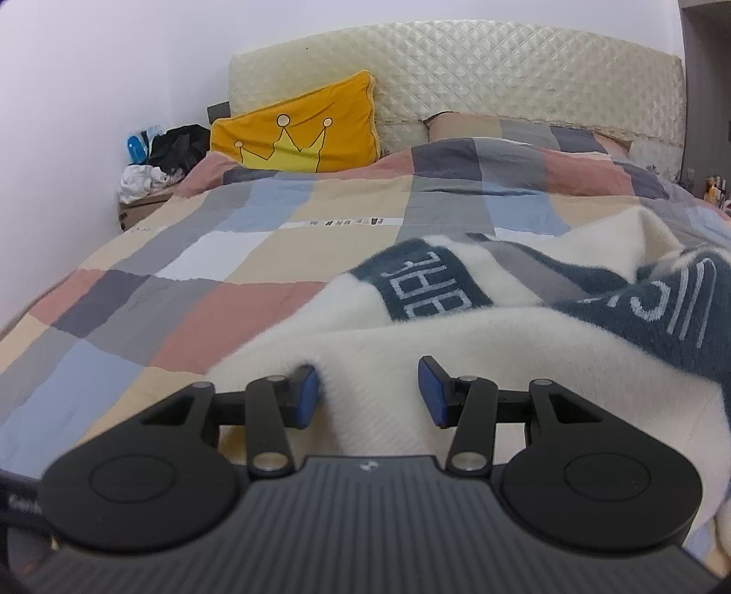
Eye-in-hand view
distance camera to the orange crown cushion at [297, 132]: 98.3 cm
depth at the checked bedspread at [227, 256]: 56.6 cm
Euclidean the orange crown cushion at [297, 132]–the bedside box at [143, 209]: 70.2 cm
farther from camera (the bedside box at [143, 209] vs the quilted headboard at [503, 77]): the bedside box
farther of the point at [251, 104] and the point at [167, 242]: the point at [251, 104]
the point at [238, 72] observed depth: 106.8 cm
